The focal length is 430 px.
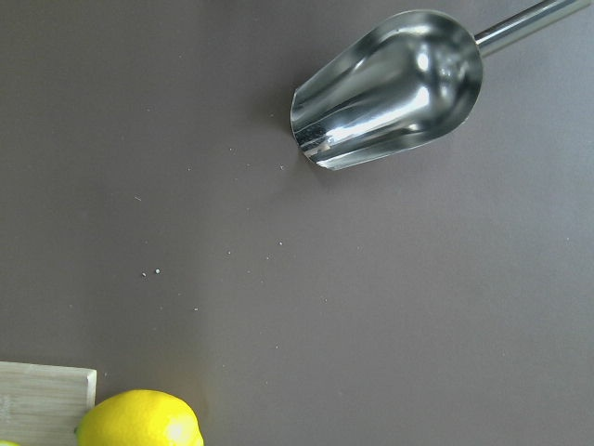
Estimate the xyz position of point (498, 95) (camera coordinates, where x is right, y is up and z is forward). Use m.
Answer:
(0.172, 0.108, 0.368)

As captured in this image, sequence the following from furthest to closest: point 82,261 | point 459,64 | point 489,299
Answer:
point 489,299 → point 82,261 → point 459,64

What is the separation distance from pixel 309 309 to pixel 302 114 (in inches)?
6.35

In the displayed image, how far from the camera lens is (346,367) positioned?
369mm

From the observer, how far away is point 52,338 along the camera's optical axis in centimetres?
34.8

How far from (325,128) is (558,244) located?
0.232m

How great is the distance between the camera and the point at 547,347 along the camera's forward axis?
1.252 feet

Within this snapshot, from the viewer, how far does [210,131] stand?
35.0 centimetres

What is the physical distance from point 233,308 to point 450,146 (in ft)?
0.754

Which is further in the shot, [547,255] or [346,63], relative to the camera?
[547,255]

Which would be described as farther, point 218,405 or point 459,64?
point 218,405

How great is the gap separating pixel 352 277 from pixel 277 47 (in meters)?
0.201

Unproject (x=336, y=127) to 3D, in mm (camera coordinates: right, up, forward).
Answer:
(30, 74, 338)

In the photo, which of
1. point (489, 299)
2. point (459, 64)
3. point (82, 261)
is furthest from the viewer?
point (489, 299)

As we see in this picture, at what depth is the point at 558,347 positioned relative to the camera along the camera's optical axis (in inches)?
15.06

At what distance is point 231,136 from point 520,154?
248mm

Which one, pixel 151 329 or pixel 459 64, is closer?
pixel 459 64

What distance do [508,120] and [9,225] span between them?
1.383ft

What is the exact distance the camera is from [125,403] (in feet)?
1.038

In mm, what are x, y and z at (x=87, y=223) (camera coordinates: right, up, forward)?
(-170, -1, 346)

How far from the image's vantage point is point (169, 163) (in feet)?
1.145

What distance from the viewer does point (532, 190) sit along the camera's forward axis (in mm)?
374

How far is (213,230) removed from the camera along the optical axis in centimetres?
35.4
